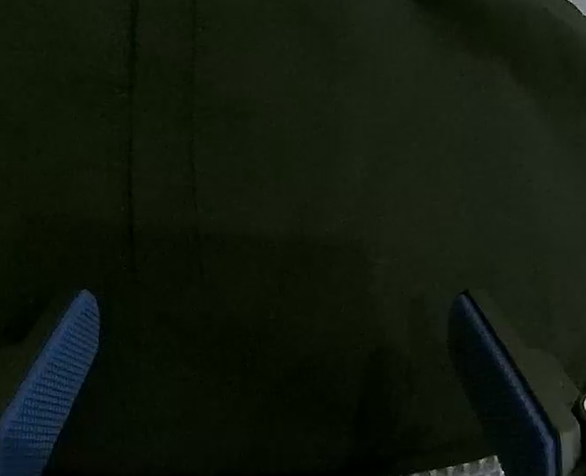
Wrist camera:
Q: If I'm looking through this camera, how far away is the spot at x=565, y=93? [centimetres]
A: 20.9 centimetres
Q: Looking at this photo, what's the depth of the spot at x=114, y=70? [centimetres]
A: 12.6 centimetres
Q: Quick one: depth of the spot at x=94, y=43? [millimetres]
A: 125 millimetres
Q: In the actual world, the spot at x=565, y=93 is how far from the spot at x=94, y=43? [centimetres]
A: 18.8 centimetres
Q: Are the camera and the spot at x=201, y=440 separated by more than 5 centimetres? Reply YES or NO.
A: YES
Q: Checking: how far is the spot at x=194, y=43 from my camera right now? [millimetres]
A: 138 millimetres
